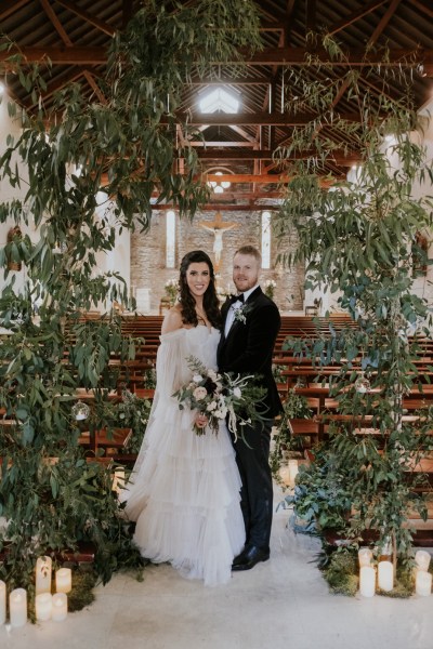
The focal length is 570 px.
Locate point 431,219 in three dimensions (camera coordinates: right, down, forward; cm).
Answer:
(100, -49, 266)

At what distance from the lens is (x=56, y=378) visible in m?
2.52

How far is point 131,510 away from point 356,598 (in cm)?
136

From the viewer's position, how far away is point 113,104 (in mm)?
2547

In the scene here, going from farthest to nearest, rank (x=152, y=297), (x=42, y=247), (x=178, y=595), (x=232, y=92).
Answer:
(x=152, y=297)
(x=232, y=92)
(x=178, y=595)
(x=42, y=247)

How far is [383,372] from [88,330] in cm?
152

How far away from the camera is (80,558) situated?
9.44ft

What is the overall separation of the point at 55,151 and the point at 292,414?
376cm

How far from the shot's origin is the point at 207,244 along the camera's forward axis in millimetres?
22219

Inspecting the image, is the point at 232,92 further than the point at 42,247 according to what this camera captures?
Yes

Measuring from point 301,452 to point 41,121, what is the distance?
3.96 metres

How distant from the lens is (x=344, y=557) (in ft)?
10.1

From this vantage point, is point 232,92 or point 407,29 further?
point 232,92

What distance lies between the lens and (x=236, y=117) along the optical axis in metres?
11.3

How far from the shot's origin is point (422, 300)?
2.70 meters

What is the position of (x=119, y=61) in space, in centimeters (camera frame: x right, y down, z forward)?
(-45, -122, 263)

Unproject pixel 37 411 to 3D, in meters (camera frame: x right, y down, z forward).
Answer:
(-0.77, 0.38, 2.46)

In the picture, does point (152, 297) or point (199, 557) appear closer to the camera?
point (199, 557)

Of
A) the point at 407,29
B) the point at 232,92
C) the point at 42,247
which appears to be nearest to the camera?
the point at 42,247

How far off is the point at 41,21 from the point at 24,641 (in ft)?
30.6

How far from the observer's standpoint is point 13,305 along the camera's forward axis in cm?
245

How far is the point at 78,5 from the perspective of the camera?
9023 millimetres

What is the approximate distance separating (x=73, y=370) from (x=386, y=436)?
7.52ft
